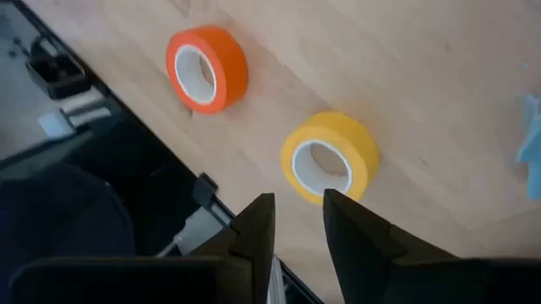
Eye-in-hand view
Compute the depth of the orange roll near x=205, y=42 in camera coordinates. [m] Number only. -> 0.181
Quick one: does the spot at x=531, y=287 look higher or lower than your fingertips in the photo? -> Lower
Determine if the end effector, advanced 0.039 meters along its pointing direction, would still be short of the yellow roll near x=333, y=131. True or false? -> True
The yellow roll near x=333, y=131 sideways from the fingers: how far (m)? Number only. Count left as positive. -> -0.025
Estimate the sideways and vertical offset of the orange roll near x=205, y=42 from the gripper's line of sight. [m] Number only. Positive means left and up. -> 0.055, 0.061
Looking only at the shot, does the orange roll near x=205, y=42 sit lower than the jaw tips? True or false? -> False
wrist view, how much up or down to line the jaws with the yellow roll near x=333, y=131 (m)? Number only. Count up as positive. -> 0.011
